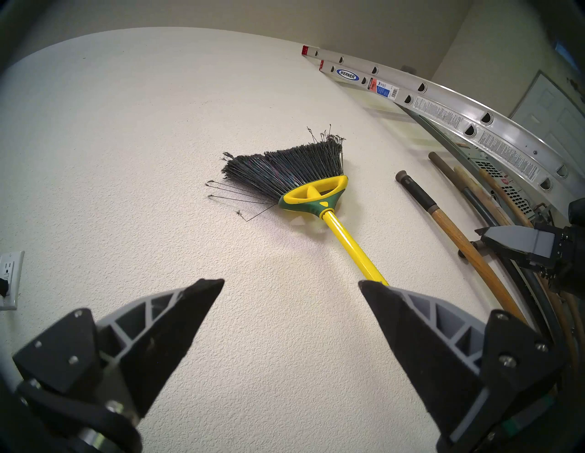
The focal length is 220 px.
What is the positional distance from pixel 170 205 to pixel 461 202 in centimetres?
98.1

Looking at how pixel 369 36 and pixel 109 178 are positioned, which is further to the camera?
pixel 369 36

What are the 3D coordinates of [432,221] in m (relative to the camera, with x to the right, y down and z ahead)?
(0.444, -0.012, 0.659)

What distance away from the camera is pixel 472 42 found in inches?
75.11

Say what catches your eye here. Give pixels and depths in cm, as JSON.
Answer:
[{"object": "broom", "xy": [345, 237], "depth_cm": 40.2}]

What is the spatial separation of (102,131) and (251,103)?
1.689 ft

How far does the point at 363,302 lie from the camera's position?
1.390ft

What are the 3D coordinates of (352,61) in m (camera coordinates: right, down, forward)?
(0.340, -0.894, 1.109)

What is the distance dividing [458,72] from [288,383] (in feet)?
11.468

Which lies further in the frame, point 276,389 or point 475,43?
point 475,43

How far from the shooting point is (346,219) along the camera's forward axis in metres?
0.555

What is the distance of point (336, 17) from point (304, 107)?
165.4 cm

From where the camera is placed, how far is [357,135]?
2.889 ft

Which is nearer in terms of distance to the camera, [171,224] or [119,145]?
[171,224]

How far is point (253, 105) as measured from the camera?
0.805 meters

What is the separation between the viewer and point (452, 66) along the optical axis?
2.262 m

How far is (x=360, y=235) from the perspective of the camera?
1.749ft

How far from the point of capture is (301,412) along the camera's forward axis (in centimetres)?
28.5
